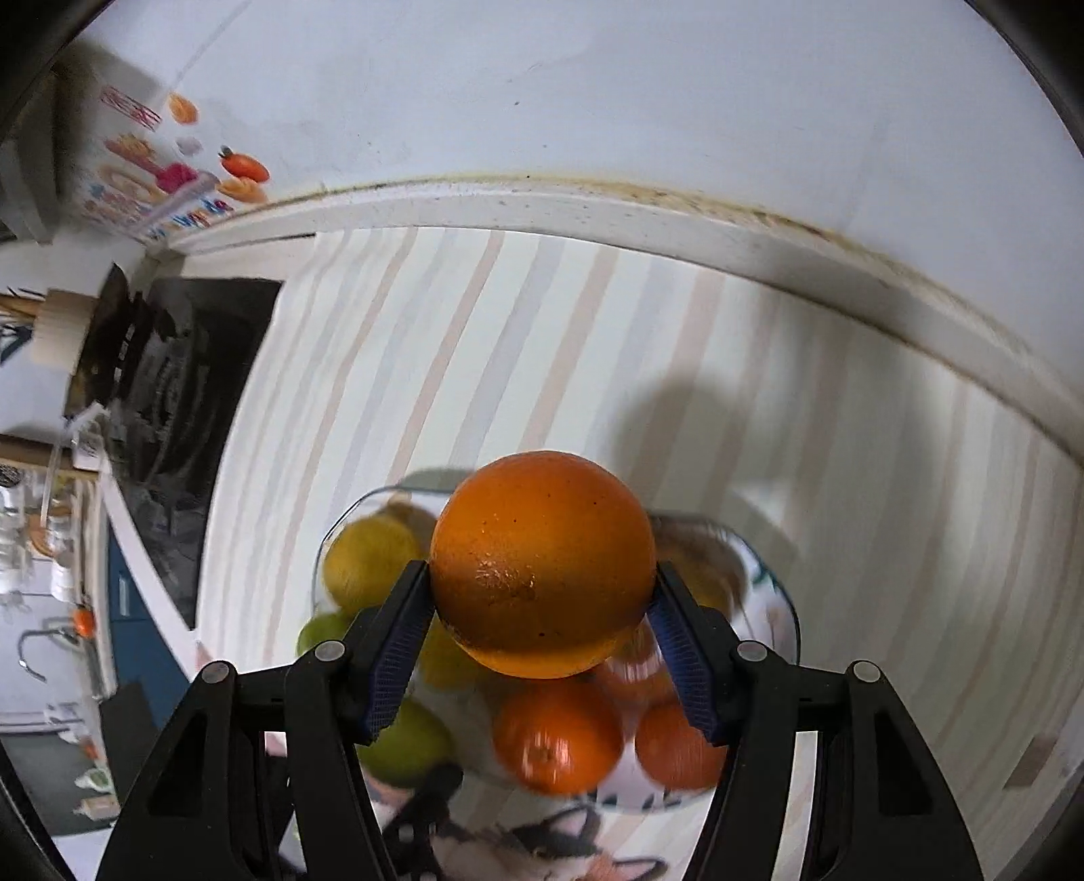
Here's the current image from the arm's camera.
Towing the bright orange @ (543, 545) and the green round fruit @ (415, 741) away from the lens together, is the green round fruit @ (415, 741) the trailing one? No
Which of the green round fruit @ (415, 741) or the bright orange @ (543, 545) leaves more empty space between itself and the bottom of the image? The bright orange
